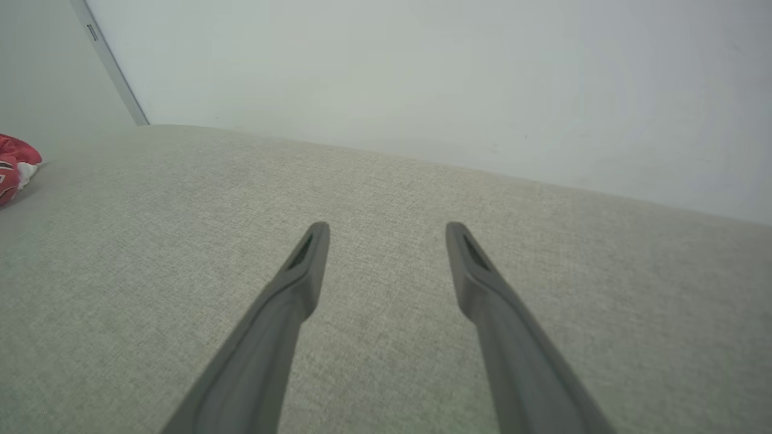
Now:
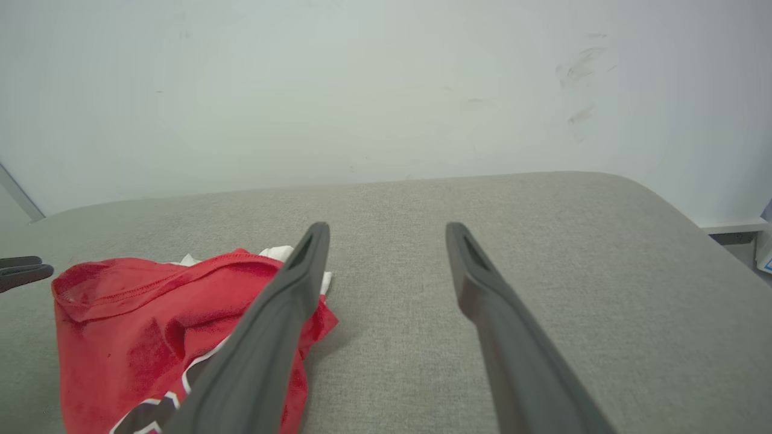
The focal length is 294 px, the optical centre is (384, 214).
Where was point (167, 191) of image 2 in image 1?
[263, 125]
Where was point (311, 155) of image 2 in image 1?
[444, 116]
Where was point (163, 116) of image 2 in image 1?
[271, 29]
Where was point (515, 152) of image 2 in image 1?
out of view
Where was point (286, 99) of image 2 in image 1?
[434, 23]
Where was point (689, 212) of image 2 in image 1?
out of view
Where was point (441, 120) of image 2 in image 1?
[690, 102]
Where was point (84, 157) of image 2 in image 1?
[188, 68]
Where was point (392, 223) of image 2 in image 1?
[648, 318]
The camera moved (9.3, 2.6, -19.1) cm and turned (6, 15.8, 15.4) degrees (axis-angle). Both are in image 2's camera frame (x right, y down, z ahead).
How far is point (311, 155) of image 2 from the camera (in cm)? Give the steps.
Same point in image 1: (444, 116)
Lens distortion: small
Corrected for the turn = (444, 116) rotated by (-6, -15.8, -15.4) degrees = (339, 148)
Shift in x = 339 - 311 = 28 px
Pixels from centre = 339 - 384 = -45 px
Depth = (focal length * move right - pixels from centre * move ahead) / shift = (294 * 9.3 - (-45) * (-19.1)) / 28 = (2734.2 - 859.5) / 28 = 1874.7 / 28 = 67.0 cm
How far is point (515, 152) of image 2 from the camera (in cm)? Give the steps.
Same point in image 1: out of view, so can't triangulate
Depth: about 62.7 cm
